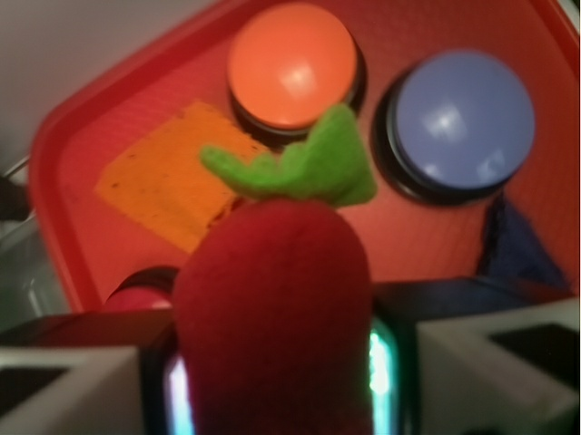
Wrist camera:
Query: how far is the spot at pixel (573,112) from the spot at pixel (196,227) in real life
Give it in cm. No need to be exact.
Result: 24 cm.
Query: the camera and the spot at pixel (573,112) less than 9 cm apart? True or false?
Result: False.
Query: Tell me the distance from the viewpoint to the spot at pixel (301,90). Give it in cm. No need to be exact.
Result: 16 cm.
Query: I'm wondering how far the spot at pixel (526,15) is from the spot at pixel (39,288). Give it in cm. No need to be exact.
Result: 42 cm.
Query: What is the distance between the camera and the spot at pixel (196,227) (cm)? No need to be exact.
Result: 17 cm.
